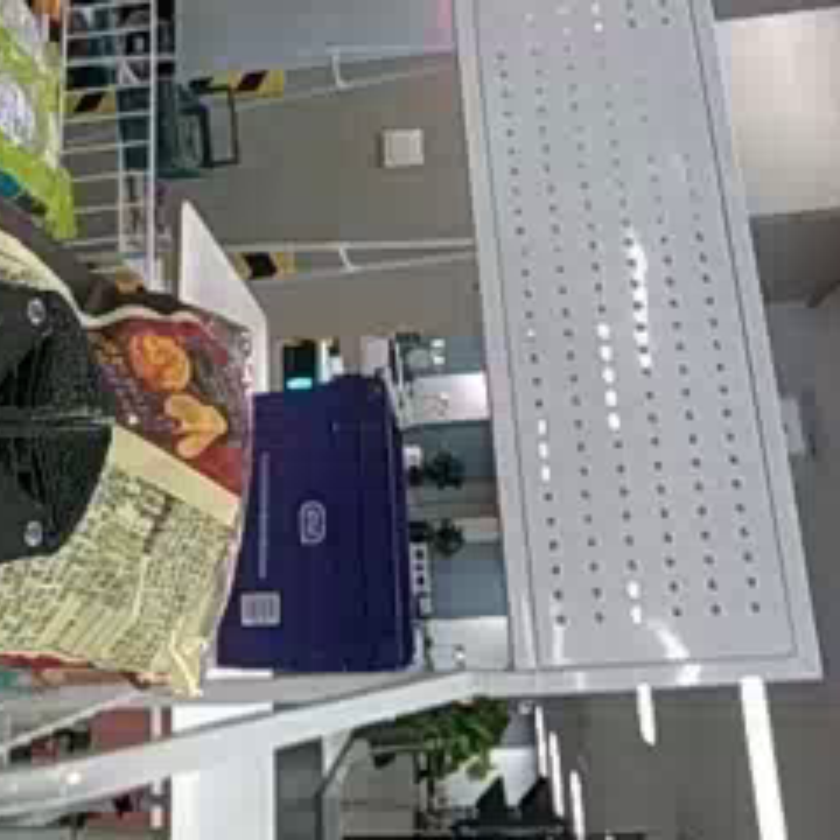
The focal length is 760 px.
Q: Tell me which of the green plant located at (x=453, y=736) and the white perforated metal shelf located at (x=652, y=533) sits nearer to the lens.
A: white perforated metal shelf
